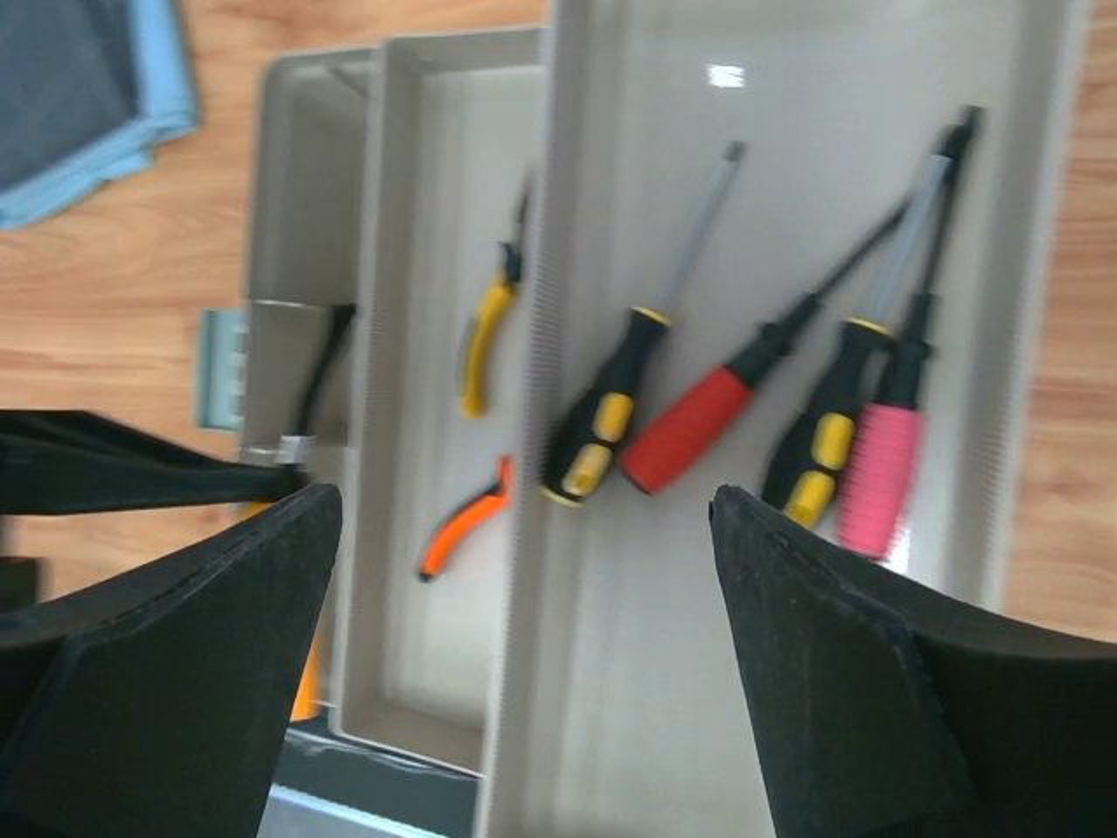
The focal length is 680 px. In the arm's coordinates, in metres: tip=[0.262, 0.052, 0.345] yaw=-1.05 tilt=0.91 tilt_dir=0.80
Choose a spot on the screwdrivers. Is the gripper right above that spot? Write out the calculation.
Screwdrivers: at (698, 421)
Where the gripper would land: (639, 462)
Offset right in the image ≈ 0.022 m
Offset up in the image ≈ 0.016 m
Image right, in the arm's axes = (cos(yaw), sin(yaw)) = (cos(-1.05), sin(-1.05)) = (0.498, -0.867)
Image up, in the arm's axes = (-sin(yaw), cos(yaw)) = (0.867, 0.498)
Move = offset right · image right + offset up · image up = 0.022 · (0.498, -0.867) + 0.016 · (0.867, 0.498) = (0.025, -0.011) m
Goal = tip + move = (0.262, 0.052) + (0.025, -0.011) = (0.287, 0.041) m
Length of the move = √(0.025² + (-0.011)²) = 0.027 m
Lined up (within 0.02 m)? 0.027 ≥ 0.02, so no
